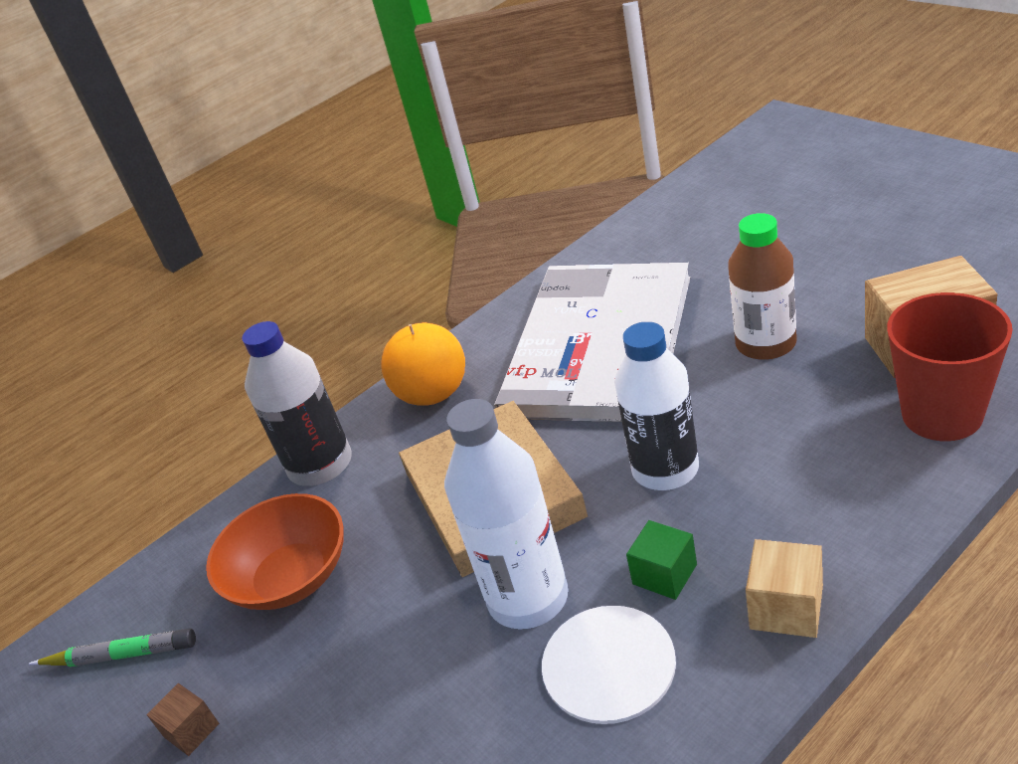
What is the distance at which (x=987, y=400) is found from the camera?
76.2 centimetres

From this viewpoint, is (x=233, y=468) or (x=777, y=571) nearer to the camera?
(x=777, y=571)

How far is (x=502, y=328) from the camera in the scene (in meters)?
1.013

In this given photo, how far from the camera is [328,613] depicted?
30.81 inches

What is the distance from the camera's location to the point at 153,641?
30.71 inches

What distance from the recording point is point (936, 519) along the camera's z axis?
2.394 ft

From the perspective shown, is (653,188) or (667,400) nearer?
(667,400)

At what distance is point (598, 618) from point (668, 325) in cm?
31.2

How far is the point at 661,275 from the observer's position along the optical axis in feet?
3.262

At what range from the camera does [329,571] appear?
0.778 meters

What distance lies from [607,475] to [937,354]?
0.273 metres

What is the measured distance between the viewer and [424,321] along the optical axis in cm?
269.6

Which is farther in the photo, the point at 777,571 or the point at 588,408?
the point at 588,408

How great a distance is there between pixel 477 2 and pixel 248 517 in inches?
151.35

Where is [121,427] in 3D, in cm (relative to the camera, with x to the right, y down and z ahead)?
(-98.2, 11.5, 262.3)

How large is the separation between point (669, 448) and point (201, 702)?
37.9cm

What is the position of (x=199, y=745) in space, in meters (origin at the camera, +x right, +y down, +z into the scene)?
(-0.214, 0.252, 0.716)
